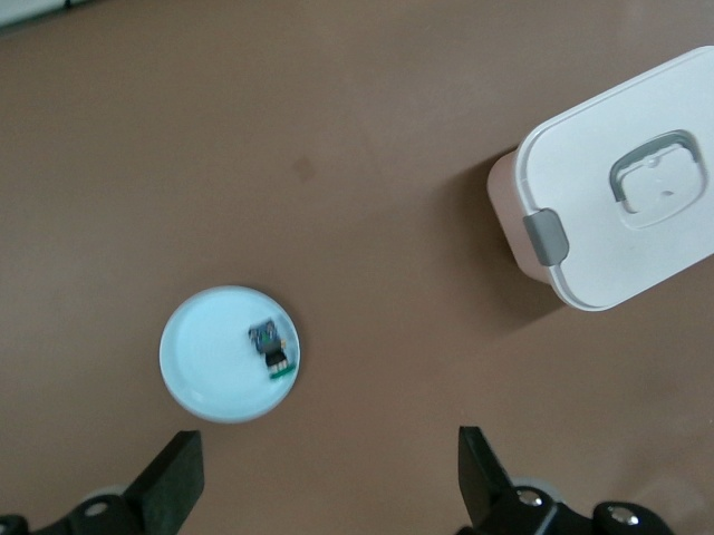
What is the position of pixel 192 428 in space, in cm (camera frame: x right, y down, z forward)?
(-23.7, 22.1, 60.5)

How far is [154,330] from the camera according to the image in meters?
0.583

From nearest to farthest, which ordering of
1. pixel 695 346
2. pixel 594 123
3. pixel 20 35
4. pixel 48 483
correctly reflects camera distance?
pixel 594 123
pixel 20 35
pixel 48 483
pixel 695 346

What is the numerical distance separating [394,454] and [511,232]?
373mm

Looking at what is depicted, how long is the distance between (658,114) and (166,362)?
679 millimetres

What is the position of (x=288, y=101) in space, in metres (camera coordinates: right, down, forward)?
(-0.097, -0.229, 0.578)

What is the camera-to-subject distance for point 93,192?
0.552 metres

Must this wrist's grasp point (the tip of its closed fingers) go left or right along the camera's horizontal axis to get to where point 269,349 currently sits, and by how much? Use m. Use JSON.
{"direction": "left", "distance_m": 0.112}

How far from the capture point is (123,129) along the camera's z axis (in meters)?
0.550

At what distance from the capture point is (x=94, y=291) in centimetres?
56.5

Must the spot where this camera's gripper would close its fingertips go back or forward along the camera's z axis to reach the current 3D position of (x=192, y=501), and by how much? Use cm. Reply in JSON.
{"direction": "back", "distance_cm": 2.5}

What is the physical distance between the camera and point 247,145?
575 mm

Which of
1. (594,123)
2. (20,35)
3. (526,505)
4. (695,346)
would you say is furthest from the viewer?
(695,346)

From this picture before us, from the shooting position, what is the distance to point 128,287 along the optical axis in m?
0.571

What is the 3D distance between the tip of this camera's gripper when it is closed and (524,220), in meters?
0.406

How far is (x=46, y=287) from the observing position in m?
0.556

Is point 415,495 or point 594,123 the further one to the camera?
point 415,495

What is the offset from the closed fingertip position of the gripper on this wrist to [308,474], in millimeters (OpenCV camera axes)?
(-67, 238, 475)

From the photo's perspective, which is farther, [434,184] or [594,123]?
[434,184]

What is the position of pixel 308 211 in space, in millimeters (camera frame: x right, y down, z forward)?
(-72, -84, 597)

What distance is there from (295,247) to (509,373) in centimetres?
38.2

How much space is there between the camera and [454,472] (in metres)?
0.676

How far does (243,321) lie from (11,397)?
315 millimetres

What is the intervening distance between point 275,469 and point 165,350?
23.6 centimetres

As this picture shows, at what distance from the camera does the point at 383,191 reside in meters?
0.610

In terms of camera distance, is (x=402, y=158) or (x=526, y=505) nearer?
(x=526, y=505)

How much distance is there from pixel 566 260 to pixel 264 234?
382 mm
